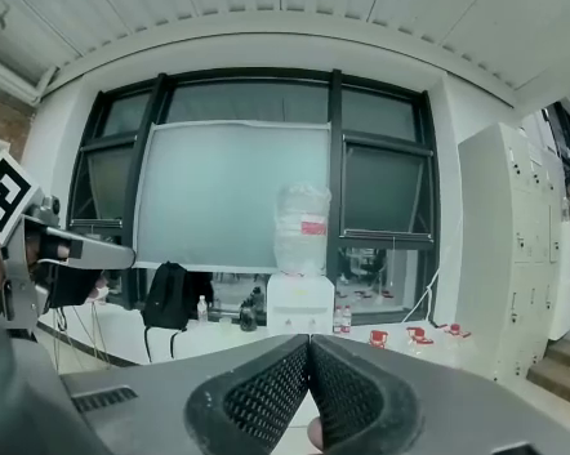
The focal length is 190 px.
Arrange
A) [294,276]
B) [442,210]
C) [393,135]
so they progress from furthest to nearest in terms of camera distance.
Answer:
1. [393,135]
2. [442,210]
3. [294,276]

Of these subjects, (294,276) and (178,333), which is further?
(178,333)

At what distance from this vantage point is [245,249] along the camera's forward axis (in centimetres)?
151.6

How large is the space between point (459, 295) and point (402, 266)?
0.576 meters

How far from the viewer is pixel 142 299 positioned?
1.557 metres

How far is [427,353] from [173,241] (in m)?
2.007

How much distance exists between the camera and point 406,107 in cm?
160.4

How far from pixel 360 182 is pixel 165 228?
1685mm

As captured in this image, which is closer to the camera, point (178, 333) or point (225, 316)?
point (178, 333)

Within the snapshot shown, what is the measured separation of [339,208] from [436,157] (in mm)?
1027

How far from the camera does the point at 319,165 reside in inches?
60.77

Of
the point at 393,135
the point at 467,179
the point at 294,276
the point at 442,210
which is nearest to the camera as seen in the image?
the point at 294,276

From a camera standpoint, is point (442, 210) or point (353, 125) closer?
point (442, 210)

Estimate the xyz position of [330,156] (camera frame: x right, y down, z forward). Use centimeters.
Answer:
(35.1, -56.3, 146.1)

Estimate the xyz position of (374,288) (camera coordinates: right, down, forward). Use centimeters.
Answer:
(77.6, 52.8, 152.9)

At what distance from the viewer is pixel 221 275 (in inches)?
62.67

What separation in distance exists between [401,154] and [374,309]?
1.417m

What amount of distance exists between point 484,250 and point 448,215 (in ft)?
1.457

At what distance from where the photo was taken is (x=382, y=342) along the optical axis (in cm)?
89.7

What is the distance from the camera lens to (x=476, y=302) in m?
0.851

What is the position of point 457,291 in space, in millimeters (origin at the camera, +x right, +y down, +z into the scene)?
(1232, 456, 1038)

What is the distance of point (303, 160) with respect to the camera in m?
1.549

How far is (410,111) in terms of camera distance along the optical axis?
1600mm
